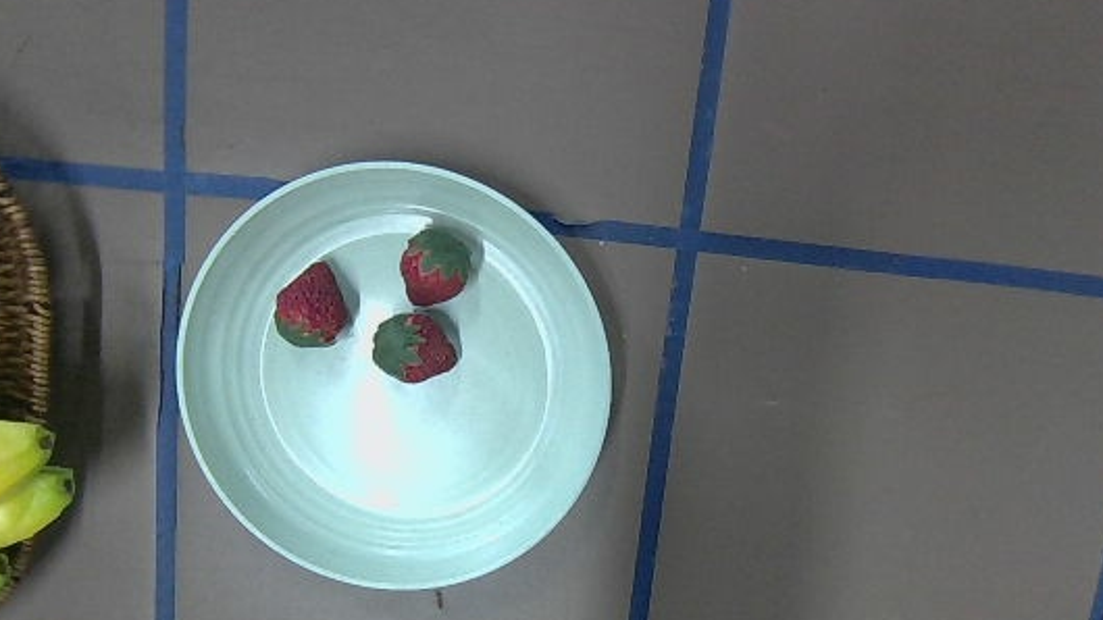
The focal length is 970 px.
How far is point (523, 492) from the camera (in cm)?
47.3
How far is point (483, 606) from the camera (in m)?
0.498
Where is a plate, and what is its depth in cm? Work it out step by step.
Location: (473, 510)
Edges: (195, 277), (590, 474)
Size in pixels = sqrt((590 - 195)^2 + (474 - 277)^2) = 441 px
True size: about 19.8 cm
Distance = focal length * true size / size in pixels = 970 * 19.8 / 441 = 43.6 cm
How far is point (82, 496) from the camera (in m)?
0.480
